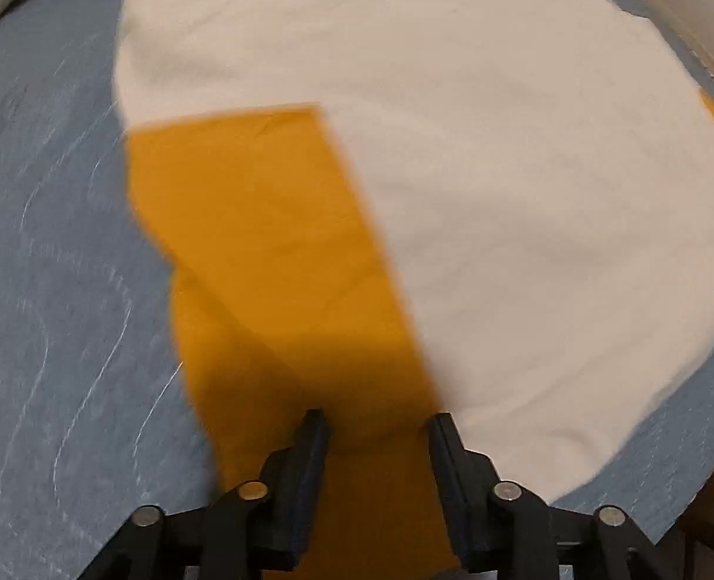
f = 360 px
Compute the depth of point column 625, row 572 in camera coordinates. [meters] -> 0.035 meters
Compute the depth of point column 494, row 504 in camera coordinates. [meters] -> 0.060 meters
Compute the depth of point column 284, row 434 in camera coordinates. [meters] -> 0.109 meters
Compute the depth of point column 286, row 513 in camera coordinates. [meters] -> 0.062 meters
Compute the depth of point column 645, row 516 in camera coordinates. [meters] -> 0.129 meters
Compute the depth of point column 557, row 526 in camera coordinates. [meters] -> 0.054 meters
